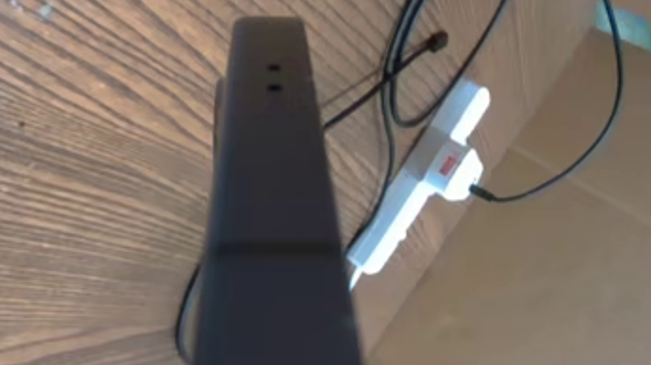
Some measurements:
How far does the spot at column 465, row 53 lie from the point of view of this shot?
22.3 inches
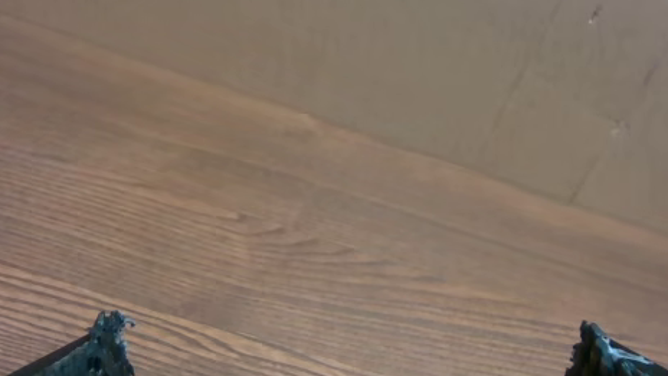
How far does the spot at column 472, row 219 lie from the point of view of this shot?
20.2 inches
